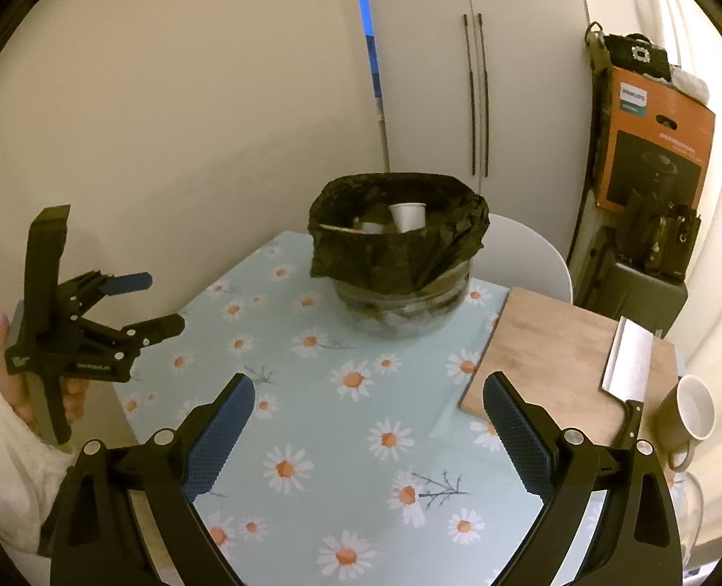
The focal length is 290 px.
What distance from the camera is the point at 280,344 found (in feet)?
1.528

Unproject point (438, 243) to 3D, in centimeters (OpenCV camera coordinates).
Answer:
(8.1, -5.3, 30.0)

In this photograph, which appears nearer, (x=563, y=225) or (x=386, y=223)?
(x=386, y=223)

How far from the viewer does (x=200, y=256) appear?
2.054 ft

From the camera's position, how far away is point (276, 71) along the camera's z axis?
62.6cm

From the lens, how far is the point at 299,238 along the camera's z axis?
0.731 meters

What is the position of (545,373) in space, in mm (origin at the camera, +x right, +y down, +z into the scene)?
(246, 108, 326)

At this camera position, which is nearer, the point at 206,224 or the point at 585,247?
the point at 206,224

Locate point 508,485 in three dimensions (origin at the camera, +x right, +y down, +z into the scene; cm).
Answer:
(16.5, 21.6, 24.6)

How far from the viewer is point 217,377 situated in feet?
1.394

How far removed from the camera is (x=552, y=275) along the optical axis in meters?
0.454

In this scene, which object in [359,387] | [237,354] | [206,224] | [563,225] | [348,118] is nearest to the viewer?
[359,387]

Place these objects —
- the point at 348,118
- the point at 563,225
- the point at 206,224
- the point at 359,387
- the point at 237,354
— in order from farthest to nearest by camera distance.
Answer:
the point at 563,225 > the point at 348,118 > the point at 206,224 > the point at 237,354 > the point at 359,387

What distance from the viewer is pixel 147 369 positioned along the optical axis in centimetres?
45.1

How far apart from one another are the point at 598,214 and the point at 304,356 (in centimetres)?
111.6

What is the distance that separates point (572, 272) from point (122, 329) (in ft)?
4.955

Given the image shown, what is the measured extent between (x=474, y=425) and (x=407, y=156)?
53.99 inches

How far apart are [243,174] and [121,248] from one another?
1.169 ft

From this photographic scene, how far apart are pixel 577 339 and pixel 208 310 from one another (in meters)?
0.684

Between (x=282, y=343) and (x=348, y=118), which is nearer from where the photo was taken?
(x=282, y=343)

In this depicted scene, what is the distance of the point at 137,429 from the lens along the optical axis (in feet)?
1.139

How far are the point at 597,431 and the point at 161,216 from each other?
0.844 metres

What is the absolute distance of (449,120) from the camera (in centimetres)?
112.9
